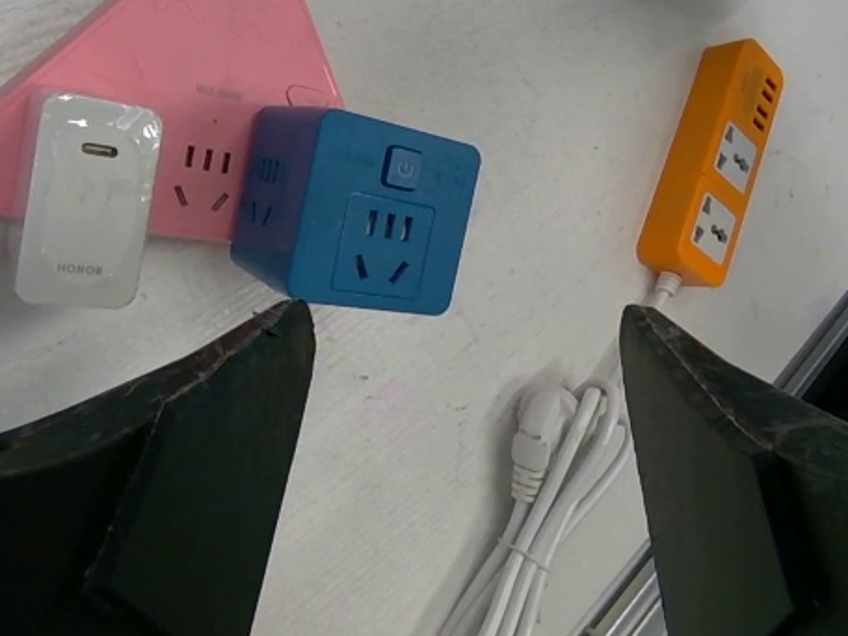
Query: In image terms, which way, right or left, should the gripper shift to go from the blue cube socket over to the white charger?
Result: left
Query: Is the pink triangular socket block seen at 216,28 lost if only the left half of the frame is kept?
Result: no
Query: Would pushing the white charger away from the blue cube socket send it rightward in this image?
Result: no
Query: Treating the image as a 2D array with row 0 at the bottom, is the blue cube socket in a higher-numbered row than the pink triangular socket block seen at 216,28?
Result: no
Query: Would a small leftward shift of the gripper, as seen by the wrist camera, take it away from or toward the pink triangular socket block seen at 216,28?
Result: toward
